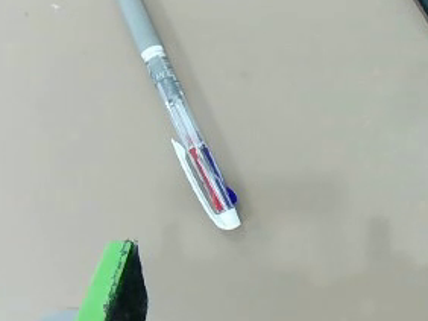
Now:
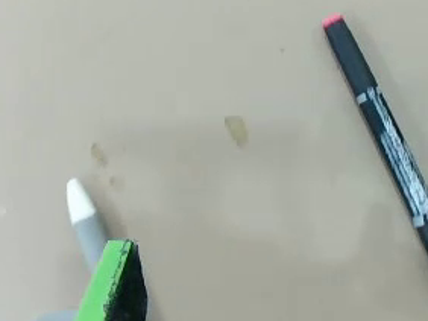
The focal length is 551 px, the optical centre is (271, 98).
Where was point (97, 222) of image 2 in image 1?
out of view
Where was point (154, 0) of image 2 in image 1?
out of view
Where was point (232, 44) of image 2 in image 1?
out of view
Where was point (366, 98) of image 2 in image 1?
out of view
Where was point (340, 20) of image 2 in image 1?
out of view
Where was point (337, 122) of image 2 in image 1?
out of view
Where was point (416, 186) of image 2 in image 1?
out of view
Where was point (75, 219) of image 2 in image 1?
out of view
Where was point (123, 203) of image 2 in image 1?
out of view
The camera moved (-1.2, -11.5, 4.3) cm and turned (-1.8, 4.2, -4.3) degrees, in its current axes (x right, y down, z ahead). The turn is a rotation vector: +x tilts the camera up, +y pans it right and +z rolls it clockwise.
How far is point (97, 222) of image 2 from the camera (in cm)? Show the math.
Same point in image 1: out of view, so can't triangulate
Depth ≈ 21.1 cm
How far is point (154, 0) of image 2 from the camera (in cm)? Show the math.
Same point in image 1: out of view, so can't triangulate
Depth ≈ 22.3 cm
